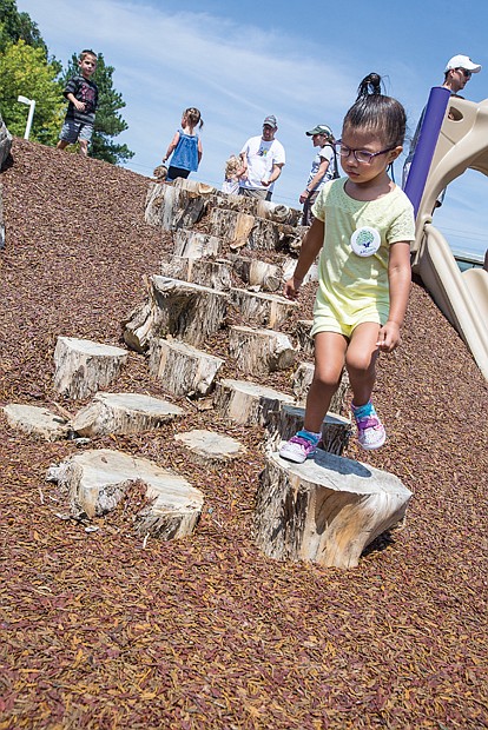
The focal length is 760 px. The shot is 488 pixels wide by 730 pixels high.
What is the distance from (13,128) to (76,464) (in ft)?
106

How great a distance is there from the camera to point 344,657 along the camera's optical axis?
272 cm

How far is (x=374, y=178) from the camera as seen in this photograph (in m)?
3.39

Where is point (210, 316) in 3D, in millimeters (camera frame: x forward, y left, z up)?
(5336, 237, 346)

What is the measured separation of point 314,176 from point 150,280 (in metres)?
4.48

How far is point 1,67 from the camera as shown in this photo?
107ft

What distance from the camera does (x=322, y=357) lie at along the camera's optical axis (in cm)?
337

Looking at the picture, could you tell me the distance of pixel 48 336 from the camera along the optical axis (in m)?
5.15

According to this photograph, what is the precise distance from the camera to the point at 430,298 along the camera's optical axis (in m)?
9.05

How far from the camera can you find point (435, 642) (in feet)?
9.81

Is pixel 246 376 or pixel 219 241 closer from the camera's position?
pixel 246 376

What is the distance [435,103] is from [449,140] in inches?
19.4

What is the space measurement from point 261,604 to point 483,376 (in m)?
5.47

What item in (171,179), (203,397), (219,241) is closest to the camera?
(203,397)

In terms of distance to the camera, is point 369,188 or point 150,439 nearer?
point 369,188

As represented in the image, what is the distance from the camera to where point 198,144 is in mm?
9242

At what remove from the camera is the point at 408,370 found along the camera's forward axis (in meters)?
6.65

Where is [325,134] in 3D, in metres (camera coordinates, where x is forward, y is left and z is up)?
(8.98, -0.97, 2.74)

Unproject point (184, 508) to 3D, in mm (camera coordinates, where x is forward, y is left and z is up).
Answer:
(3240, 255, -614)

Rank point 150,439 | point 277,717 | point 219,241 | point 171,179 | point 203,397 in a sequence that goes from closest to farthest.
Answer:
point 277,717
point 150,439
point 203,397
point 219,241
point 171,179

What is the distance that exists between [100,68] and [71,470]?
35.1m

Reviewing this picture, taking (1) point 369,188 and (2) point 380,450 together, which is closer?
(1) point 369,188

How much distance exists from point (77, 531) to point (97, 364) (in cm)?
168
